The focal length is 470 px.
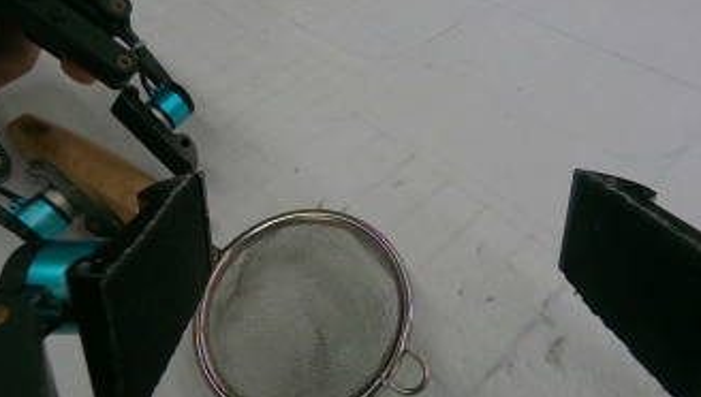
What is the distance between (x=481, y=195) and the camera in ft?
0.620

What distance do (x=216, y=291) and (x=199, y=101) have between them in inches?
4.37

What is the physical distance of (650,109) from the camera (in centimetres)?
21.8

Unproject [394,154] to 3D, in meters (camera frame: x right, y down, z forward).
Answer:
(0.019, -0.019, 0.205)

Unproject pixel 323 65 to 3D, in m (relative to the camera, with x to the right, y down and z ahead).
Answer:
(-0.015, -0.072, 0.249)

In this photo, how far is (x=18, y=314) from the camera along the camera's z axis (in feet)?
0.187

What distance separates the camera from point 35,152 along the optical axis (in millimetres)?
184

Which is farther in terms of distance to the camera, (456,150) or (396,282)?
(456,150)

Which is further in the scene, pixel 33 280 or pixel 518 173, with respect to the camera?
pixel 518 173

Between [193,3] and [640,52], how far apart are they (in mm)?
268

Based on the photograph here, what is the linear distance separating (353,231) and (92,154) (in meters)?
0.107

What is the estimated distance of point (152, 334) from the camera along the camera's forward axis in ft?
0.237

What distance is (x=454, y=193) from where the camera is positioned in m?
0.191

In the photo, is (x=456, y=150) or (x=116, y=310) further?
(x=456, y=150)

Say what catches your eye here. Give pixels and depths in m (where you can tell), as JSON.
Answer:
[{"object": "mesh bowl", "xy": [306, 312]}, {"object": "handle", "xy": [78, 169], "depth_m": 0.176}]

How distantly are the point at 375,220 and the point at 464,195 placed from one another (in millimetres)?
38

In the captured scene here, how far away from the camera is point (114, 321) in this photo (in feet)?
0.204

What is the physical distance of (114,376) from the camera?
0.064m
